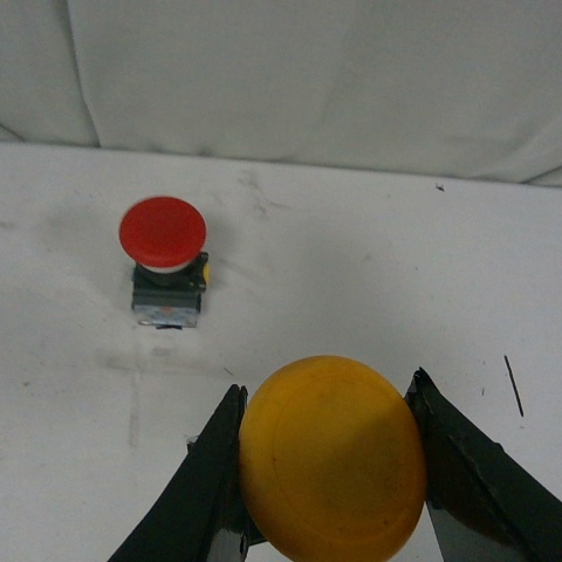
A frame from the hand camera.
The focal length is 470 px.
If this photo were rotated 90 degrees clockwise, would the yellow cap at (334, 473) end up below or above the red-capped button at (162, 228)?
below

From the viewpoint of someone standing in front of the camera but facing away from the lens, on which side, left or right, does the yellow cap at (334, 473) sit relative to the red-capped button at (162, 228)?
right

